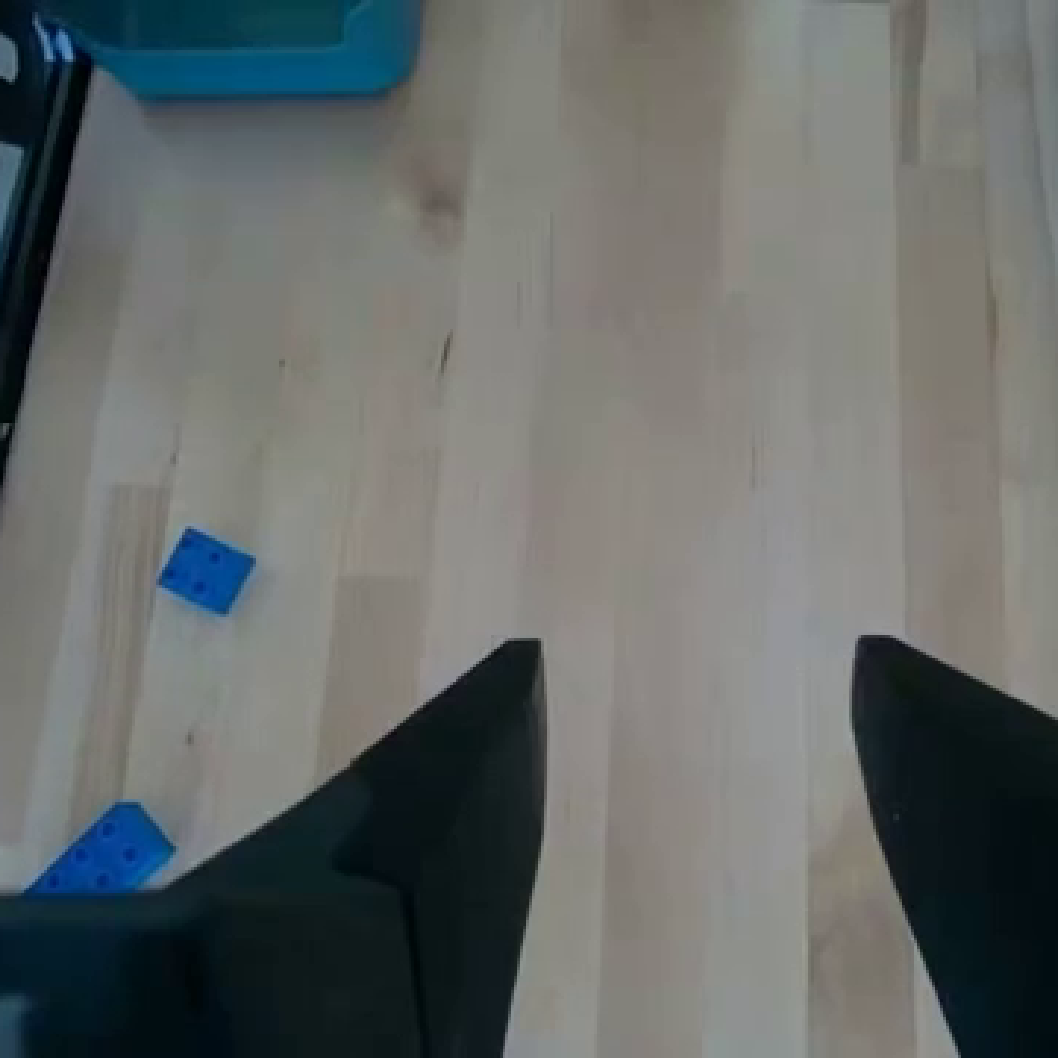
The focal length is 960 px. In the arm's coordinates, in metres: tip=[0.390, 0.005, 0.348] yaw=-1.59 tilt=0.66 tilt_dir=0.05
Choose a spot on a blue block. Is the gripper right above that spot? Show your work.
Blue block: at (207, 571)
Spot straight below the gripper: (668, 787)
Offset right in the image ≈ -0.229 m
Offset up in the image ≈ 0.102 m
Image right, in the arm's axes = (cos(yaw), sin(yaw)) = (cos(-1.59), sin(-1.59)) = (-0.019, -1.000)
Image up, in the arm's axes = (-sin(yaw), cos(yaw)) = (1.000, -0.019)
Move = offset right · image right + offset up · image up = -0.229 · (-0.019, -1.000) + 0.102 · (1.000, -0.019) = (0.106, 0.227) m
New position = tip + move = (0.390, 0.005) + (0.106, 0.227) = (0.496, 0.232) m
Distance to move = √(0.106² + 0.227²) = 0.251 m
Lined up (within 0.02 m)? 0.251 ≥ 0.02, so no
